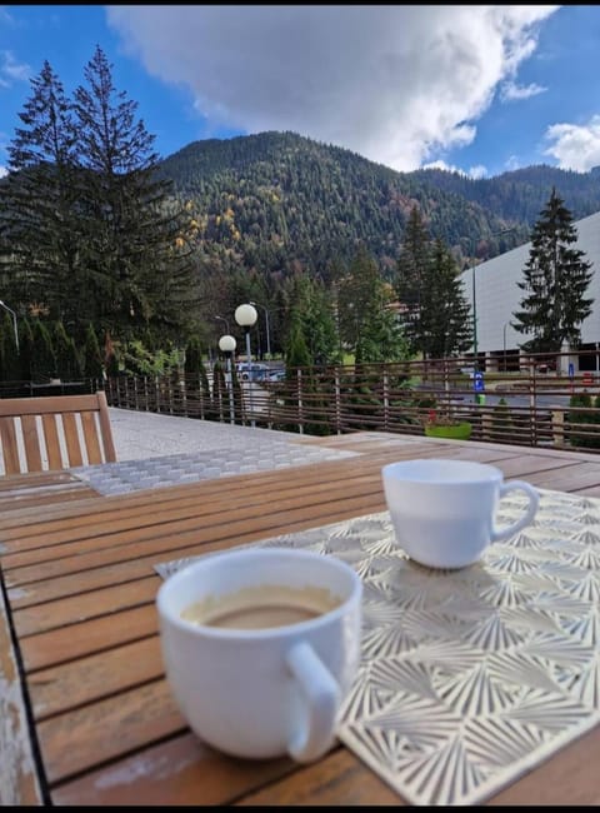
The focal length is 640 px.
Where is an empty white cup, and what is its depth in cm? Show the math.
Position in the image: (449, 509)
Endpoints: (388, 504), (534, 514)
Size in pixels = sqrt((534 - 388)^2 + (514 - 504)^2) = 146 px
Real size ≈ 9.5 cm
Depth = focal length * real size / size in pixels = 640 * 9.5 / 146 = 41.6 cm
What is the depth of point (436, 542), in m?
0.419
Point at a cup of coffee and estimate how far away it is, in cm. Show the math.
Position in the image: (261, 648)
Endpoints: (256, 548), (269, 756)
Size in pixels = sqrt((269 - 256)^2 + (756 - 548)^2) = 208 px
Real size ≈ 9.3 cm
Depth = focal length * real size / size in pixels = 640 * 9.3 / 208 = 28.6 cm
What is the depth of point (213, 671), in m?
0.280
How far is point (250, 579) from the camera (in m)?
0.341
